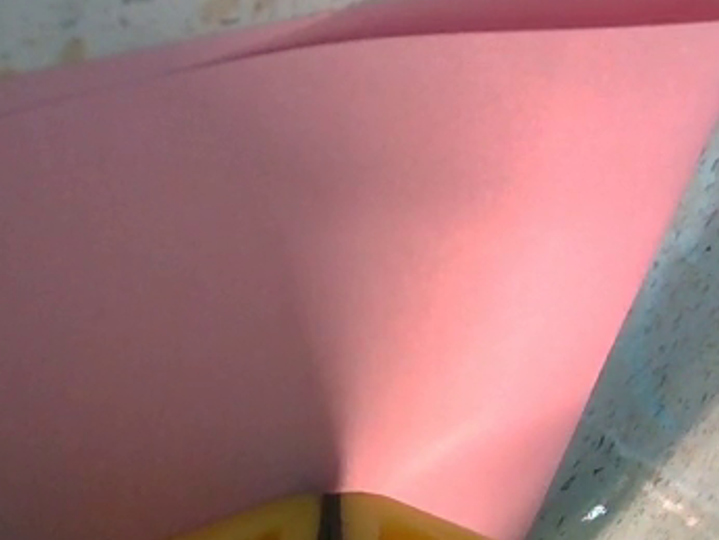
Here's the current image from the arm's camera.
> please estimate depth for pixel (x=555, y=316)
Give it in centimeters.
Approx. 10.8 centimeters.
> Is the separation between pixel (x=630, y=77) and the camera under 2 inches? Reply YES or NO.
NO.
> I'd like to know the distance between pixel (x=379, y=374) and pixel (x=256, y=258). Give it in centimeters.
Approx. 2.6 centimeters.
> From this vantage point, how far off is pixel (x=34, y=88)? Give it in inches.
Approx. 1.8 inches.
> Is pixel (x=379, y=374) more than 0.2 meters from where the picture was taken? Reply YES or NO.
NO.
